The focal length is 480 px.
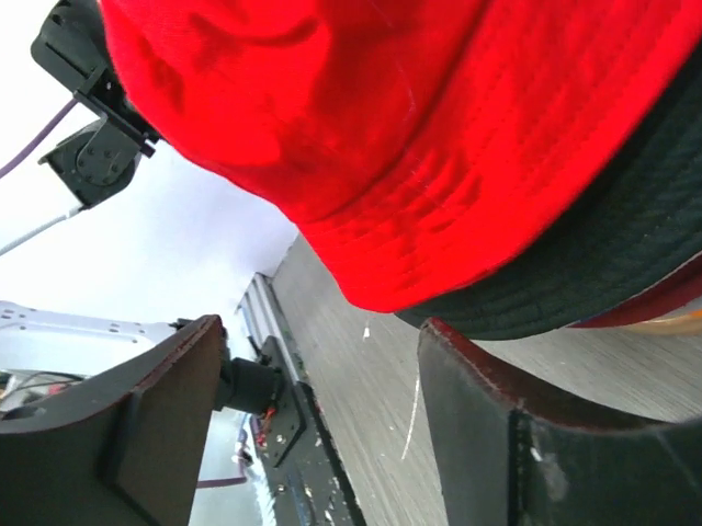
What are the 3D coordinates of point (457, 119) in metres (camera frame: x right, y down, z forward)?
(0.030, -0.041, 0.137)

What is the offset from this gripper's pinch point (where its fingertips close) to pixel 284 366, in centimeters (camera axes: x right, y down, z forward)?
(-7.6, 11.4, 46.0)

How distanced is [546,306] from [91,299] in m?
0.811

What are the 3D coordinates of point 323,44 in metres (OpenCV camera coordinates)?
(-0.007, -0.057, 0.124)

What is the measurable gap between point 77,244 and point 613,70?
0.816 metres

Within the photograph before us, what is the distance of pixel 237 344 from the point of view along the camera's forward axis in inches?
31.97

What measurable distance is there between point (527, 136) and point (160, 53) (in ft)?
0.372

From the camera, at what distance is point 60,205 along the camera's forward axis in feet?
1.341

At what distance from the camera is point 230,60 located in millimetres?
137

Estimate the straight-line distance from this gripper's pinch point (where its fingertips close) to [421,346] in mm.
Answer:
33

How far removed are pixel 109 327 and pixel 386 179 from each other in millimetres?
457

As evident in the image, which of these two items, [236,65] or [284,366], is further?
[284,366]

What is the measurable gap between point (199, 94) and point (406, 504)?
0.329m

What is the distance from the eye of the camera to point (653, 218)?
0.137m

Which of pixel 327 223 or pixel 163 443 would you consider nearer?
pixel 163 443

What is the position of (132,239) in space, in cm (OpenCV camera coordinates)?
(-36.9, -4.0, 77.9)

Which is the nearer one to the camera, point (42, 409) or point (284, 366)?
point (42, 409)

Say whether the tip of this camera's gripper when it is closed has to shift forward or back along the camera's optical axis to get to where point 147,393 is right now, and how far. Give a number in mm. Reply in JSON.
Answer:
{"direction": "back", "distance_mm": 63}

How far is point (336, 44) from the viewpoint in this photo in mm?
124

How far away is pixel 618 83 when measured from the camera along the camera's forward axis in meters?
0.120

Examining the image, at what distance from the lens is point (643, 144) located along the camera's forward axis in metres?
0.132

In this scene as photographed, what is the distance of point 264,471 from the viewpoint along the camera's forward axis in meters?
0.552

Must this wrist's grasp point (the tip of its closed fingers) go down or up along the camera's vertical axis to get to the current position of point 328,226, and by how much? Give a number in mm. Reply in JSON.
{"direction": "up", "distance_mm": 34}

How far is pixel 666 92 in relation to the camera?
12.6cm

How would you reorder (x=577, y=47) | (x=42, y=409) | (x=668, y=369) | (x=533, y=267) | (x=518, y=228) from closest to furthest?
1. (x=42, y=409)
2. (x=577, y=47)
3. (x=518, y=228)
4. (x=533, y=267)
5. (x=668, y=369)

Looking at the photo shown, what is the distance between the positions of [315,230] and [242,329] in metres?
0.668

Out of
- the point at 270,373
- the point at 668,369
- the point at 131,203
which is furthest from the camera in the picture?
the point at 131,203
